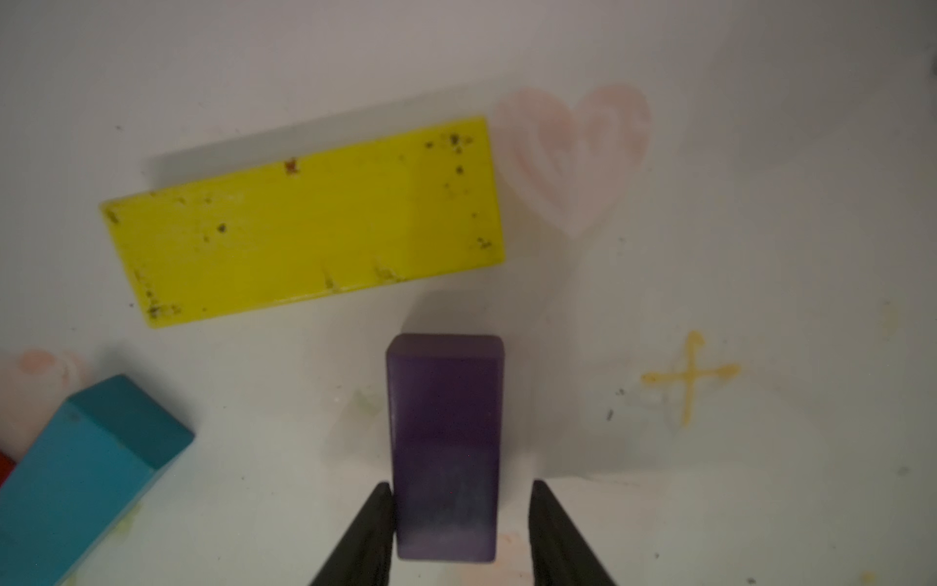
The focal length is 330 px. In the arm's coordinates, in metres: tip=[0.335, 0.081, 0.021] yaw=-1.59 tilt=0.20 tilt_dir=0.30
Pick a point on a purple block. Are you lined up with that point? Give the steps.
Purple block: pixel (444, 371)
Where the gripper would land: (462, 490)
Offset right in the picture ~ -0.005 m
Offset up in the picture ~ 0.038 m
Picture right, in the arm's axes = (cos(yaw), sin(yaw)) = (cos(-1.59), sin(-1.59)) = (-0.019, -1.000)
Picture up, in the arm's axes = (-sin(yaw), cos(yaw)) = (1.000, -0.019)
Move = offset right * picture right + offset up * picture up = -0.005 * (-0.019, -1.000) + 0.038 * (1.000, -0.019) = (0.038, 0.004) m
New position = tip + move = (0.335, 0.081) + (0.038, 0.004) = (0.373, 0.085) m
Distance to move = sqrt(0.038**2 + 0.004**2) = 0.038 m
Lined up (within 0.02 m)? 0.038 >= 0.02, so no
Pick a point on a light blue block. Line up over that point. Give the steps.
Light blue block: pixel (109, 442)
Where the gripper would land: (462, 490)
Offset right in the picture ~ -0.100 m
Offset up in the picture ~ 0.013 m
Picture right, in the arm's axes = (cos(yaw), sin(yaw)) = (cos(-1.59), sin(-1.59)) = (-0.019, -1.000)
Picture up, in the arm's axes = (-sin(yaw), cos(yaw)) = (1.000, -0.019)
Move = offset right * picture right + offset up * picture up = -0.100 * (-0.019, -1.000) + 0.013 * (1.000, -0.019) = (0.015, 0.100) m
New position = tip + move = (0.335, 0.081) + (0.015, 0.100) = (0.350, 0.181) m
Distance to move = sqrt(0.015**2 + 0.100**2) = 0.101 m
Lined up to begin with (within 0.02 m)? 0.101 >= 0.02, so no
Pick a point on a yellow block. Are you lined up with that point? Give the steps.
Yellow block: pixel (378, 212)
Where the gripper would land: (462, 490)
Offset right in the picture ~ -0.019 m
Offset up in the picture ~ 0.073 m
Picture right, in the arm's axes = (cos(yaw), sin(yaw)) = (cos(-1.59), sin(-1.59)) = (-0.019, -1.000)
Picture up, in the arm's axes = (-sin(yaw), cos(yaw)) = (1.000, -0.019)
Move = offset right * picture right + offset up * picture up = -0.019 * (-0.019, -1.000) + 0.073 * (1.000, -0.019) = (0.073, 0.018) m
New position = tip + move = (0.335, 0.081) + (0.073, 0.018) = (0.408, 0.099) m
Distance to move = sqrt(0.073**2 + 0.018**2) = 0.075 m
Lined up (within 0.02 m)? 0.075 >= 0.02, so no
